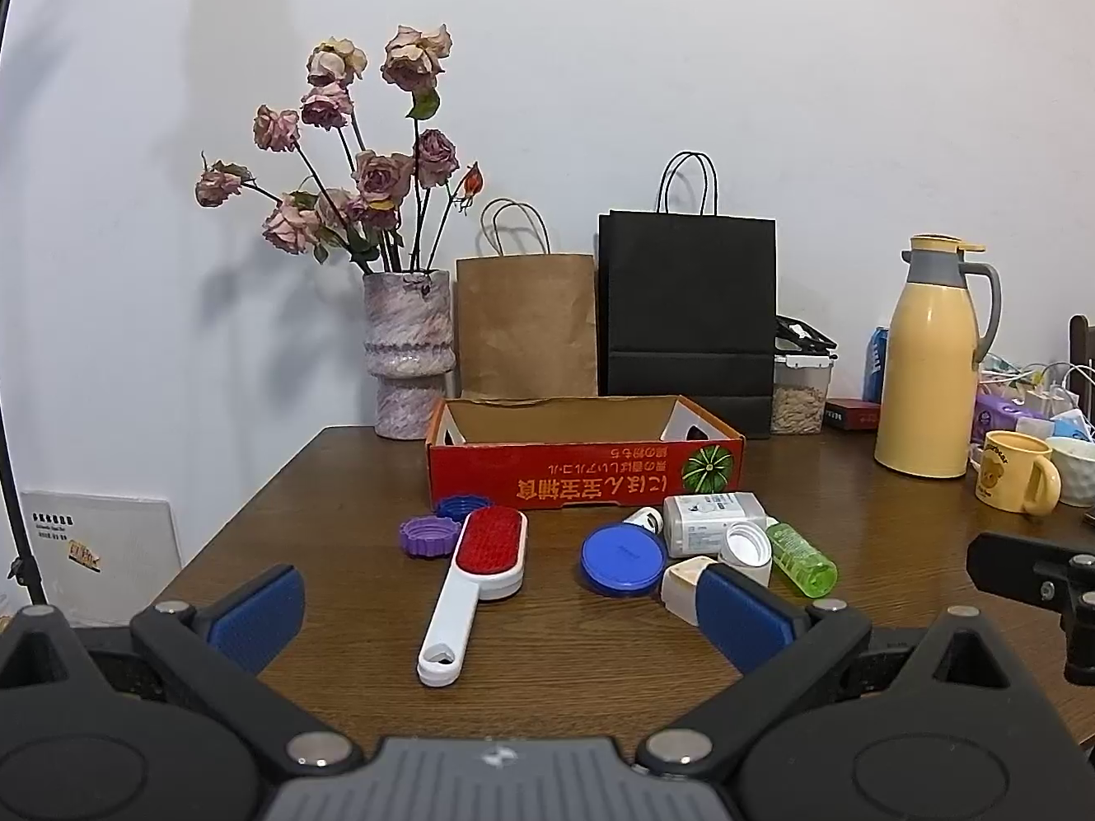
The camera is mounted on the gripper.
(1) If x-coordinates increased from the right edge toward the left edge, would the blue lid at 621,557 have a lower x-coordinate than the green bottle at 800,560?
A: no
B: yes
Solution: A
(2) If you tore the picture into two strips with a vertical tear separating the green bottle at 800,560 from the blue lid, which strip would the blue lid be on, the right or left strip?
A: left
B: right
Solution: A
